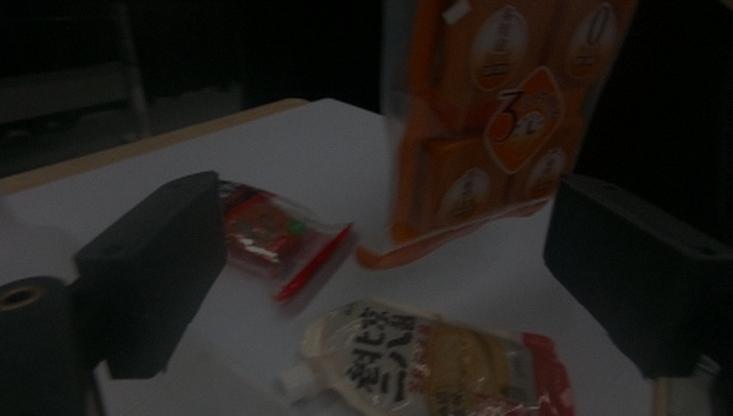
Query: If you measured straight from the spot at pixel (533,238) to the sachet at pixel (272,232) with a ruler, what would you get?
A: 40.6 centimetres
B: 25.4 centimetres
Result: B: 25.4 centimetres
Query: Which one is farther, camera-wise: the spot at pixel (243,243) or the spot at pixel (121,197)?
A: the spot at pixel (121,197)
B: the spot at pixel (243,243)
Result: A: the spot at pixel (121,197)
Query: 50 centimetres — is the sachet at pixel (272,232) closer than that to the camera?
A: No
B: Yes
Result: B: Yes
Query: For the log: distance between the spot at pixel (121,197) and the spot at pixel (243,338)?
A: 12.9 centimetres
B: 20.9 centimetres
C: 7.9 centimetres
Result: B: 20.9 centimetres
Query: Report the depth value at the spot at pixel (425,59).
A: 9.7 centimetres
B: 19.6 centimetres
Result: B: 19.6 centimetres
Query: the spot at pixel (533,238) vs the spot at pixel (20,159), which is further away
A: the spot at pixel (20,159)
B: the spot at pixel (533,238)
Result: A: the spot at pixel (20,159)
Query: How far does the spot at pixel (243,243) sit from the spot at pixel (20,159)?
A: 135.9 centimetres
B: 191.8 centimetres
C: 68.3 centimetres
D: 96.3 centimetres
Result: B: 191.8 centimetres
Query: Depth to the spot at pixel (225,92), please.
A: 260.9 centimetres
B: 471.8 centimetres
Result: A: 260.9 centimetres
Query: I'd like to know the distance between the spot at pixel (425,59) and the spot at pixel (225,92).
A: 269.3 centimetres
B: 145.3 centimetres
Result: A: 269.3 centimetres
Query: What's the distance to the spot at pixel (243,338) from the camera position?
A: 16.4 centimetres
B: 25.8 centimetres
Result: B: 25.8 centimetres
